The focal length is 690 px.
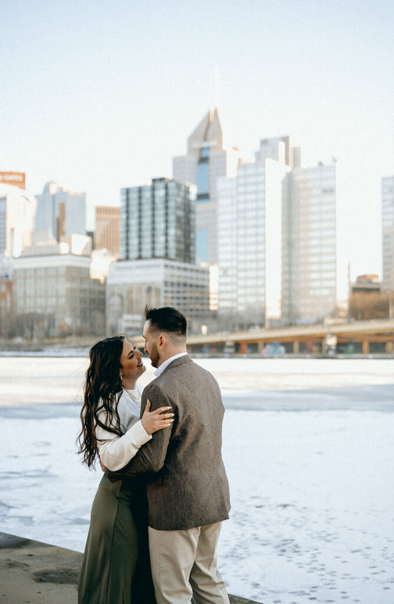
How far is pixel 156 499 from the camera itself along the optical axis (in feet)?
9.12

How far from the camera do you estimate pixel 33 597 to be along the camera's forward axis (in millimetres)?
3525

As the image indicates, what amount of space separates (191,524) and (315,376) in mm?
32336

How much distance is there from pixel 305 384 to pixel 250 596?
879 inches

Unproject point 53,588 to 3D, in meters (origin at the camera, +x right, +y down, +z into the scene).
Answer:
(-0.76, 1.52, 3.67)

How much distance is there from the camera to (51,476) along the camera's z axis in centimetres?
802

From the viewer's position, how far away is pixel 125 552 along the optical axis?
2836mm

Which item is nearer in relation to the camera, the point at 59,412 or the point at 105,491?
the point at 105,491

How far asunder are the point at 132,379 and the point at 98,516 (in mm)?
576

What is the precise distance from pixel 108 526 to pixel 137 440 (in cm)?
44

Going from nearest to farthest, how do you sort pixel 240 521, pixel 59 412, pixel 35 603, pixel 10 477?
pixel 35 603 < pixel 240 521 < pixel 10 477 < pixel 59 412

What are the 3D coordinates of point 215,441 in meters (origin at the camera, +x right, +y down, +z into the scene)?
(0.08, 0.58, 2.88)

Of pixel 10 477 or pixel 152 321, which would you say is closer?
pixel 152 321

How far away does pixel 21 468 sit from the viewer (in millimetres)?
8508

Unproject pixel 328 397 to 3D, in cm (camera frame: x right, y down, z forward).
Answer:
(379, 277, 1995)

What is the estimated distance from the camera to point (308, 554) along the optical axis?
536 cm

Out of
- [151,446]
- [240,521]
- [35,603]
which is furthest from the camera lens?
[240,521]

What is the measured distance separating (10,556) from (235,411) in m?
11.6

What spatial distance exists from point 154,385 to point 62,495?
488 cm

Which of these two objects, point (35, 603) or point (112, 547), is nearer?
point (112, 547)

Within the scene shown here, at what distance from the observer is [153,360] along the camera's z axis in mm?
2861

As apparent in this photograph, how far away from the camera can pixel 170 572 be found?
2809mm

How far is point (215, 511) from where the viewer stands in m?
2.85
